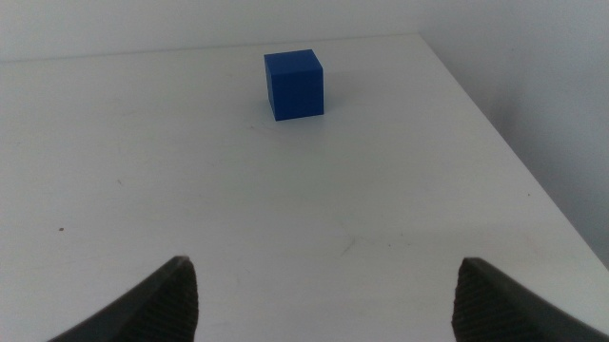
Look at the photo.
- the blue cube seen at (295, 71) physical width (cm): 5.6
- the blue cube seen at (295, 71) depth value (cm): 41.8
